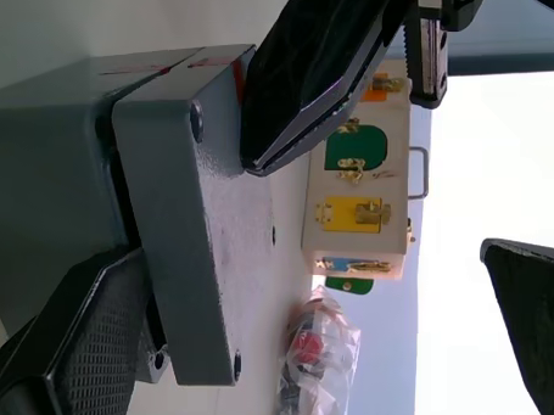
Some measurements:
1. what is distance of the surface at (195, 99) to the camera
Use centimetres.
Roughly 8.5 cm from the viewpoint.
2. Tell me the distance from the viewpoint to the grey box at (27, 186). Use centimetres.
It's 8.9 cm away.
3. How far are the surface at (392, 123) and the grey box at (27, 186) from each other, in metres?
Somewhere around 0.543 m.
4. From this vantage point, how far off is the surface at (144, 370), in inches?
Looks like 4.1 in.
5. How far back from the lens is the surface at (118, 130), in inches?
Its depth is about 3.3 in.
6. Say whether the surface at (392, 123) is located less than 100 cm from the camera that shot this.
Yes
